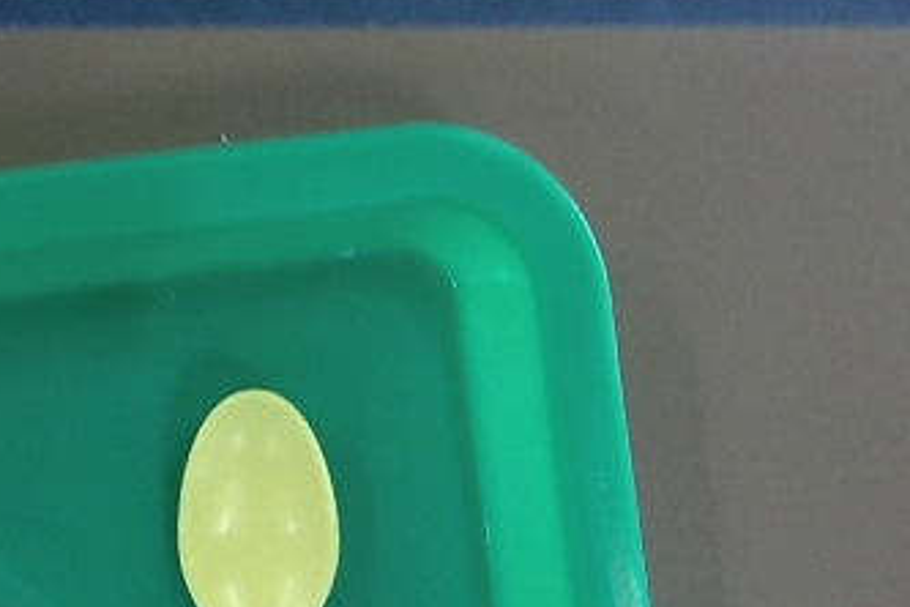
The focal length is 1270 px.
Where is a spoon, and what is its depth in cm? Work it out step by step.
Position in the image: (255, 496)
Edges: (195, 600), (323, 600)
Apparent size = 323 − 195 = 128 px
True size ≈ 2.7 cm
Distance = focal length × true size ÷ apparent size = 1270 × 2.7 ÷ 128 = 26.8 cm
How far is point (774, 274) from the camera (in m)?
0.286
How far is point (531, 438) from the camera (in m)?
0.258
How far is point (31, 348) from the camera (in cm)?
26.4
